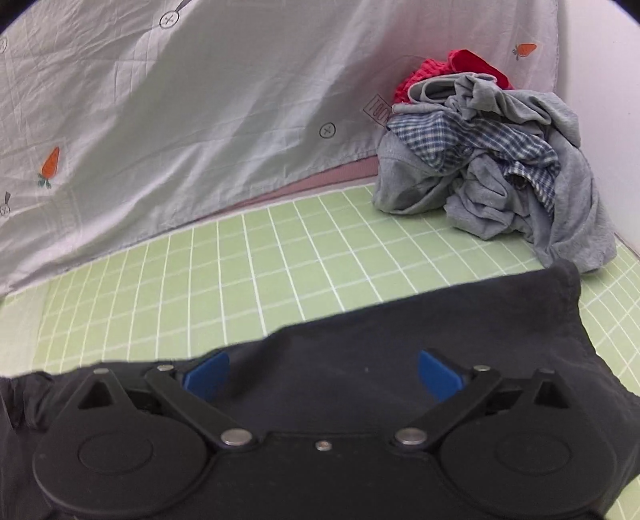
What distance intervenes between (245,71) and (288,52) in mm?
65

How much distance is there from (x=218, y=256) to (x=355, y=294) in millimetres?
190

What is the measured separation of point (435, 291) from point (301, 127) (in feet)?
1.040

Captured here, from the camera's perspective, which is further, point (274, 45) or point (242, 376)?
point (274, 45)

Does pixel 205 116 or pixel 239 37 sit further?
pixel 205 116

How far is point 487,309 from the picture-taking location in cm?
24.1

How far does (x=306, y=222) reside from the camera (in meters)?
0.426

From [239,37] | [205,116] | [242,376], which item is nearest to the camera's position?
[242,376]

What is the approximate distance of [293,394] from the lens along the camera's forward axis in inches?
8.09

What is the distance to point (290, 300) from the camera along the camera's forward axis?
0.332 meters

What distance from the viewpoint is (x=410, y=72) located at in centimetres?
39.7

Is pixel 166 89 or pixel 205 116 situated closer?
pixel 166 89

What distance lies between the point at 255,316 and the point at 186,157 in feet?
0.855

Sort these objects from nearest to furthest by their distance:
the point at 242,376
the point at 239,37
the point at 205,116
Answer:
the point at 242,376 < the point at 239,37 < the point at 205,116

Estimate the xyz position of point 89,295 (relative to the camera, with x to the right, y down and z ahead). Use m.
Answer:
(-0.348, 0.025, 0.336)

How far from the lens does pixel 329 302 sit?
0.330 m

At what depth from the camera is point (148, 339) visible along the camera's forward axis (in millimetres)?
293

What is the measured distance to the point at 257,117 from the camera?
15.06 inches

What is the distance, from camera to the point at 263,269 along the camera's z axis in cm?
36.6

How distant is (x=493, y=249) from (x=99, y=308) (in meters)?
0.527

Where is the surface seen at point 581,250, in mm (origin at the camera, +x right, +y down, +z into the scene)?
(295, -33, 256)

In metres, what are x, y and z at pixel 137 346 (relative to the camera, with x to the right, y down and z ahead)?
(-0.216, 0.077, 0.285)

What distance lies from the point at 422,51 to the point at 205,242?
0.464 metres
